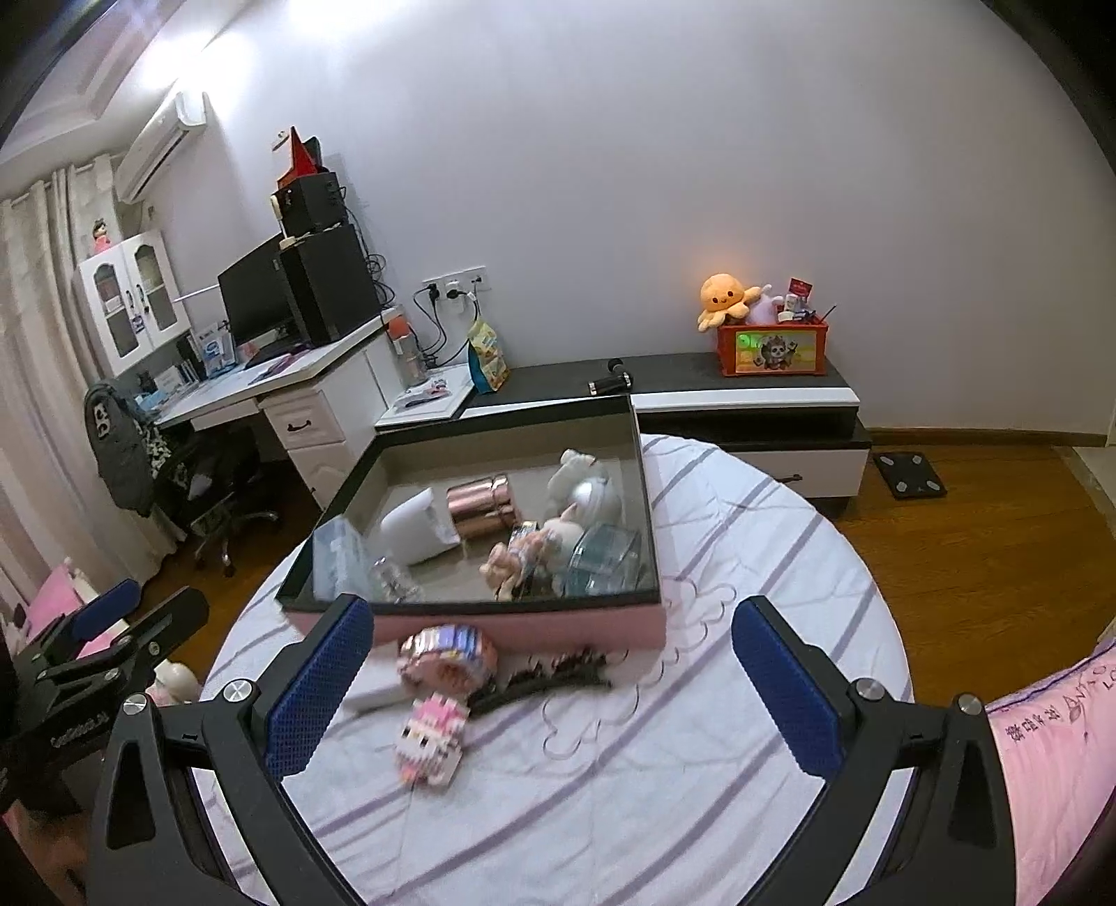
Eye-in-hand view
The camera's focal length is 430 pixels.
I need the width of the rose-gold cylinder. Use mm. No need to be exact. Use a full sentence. The rose-gold cylinder is approximately 52 millimetres in width.
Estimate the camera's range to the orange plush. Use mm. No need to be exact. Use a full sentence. In this image, the depth of the orange plush is roughly 1053 millimetres.
